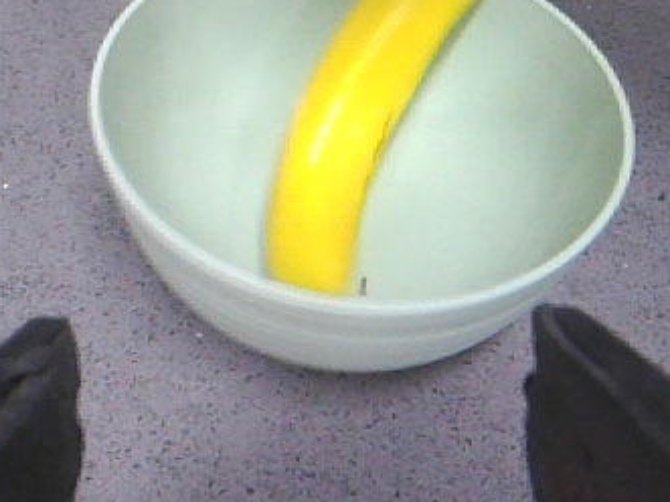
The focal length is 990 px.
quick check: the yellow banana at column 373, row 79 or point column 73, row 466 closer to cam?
point column 73, row 466
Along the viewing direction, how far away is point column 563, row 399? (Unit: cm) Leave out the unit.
10.5
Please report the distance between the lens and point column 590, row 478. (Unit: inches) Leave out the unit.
3.9
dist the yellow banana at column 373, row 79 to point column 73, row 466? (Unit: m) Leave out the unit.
0.279
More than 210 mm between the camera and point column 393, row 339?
yes
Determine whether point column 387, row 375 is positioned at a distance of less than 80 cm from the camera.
yes
